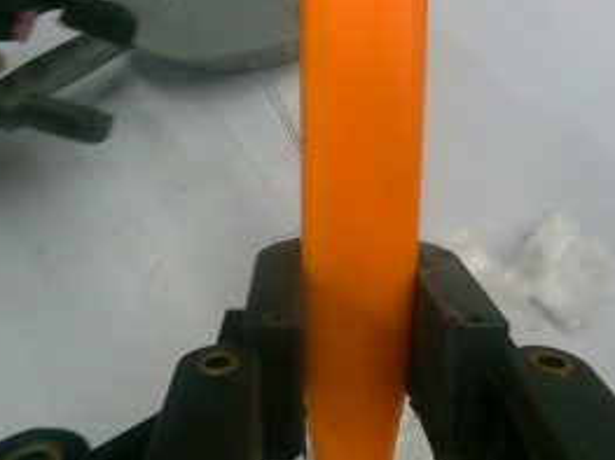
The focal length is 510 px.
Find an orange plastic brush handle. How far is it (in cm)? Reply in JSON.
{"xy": [361, 8], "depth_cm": 8.1}
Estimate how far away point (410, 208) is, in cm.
9.0
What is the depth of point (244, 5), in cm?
37.9
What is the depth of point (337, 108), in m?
0.085
